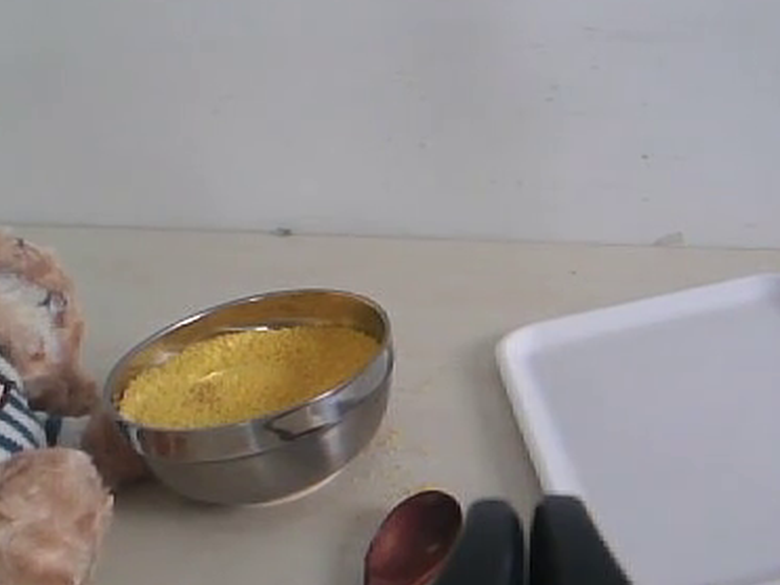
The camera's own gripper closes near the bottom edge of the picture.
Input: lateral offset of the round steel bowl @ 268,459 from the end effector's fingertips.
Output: Left: 114 mm.
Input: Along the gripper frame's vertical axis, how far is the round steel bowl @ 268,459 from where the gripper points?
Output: Down: 158 mm.
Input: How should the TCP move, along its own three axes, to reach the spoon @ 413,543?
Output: Left: 49 mm, down: 193 mm, forward: 293 mm.
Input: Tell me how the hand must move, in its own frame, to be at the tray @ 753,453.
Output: Right: 109 mm, down: 170 mm, forward: 333 mm.
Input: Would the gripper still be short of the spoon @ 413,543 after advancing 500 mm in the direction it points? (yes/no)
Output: No.
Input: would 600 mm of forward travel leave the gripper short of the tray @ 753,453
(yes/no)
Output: No.
